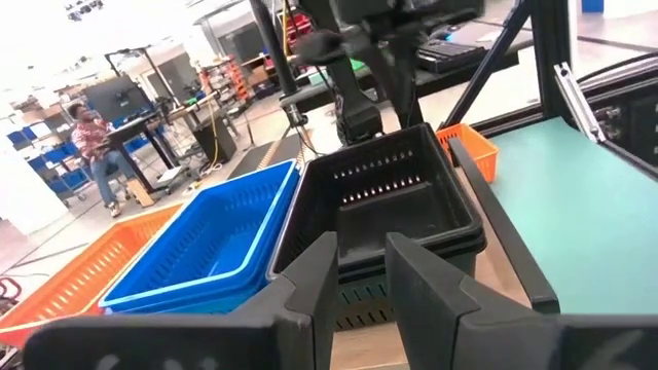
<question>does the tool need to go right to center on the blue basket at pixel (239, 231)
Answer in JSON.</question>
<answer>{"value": false}</answer>
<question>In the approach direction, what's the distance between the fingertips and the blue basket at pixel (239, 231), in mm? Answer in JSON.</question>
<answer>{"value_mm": 219}</answer>
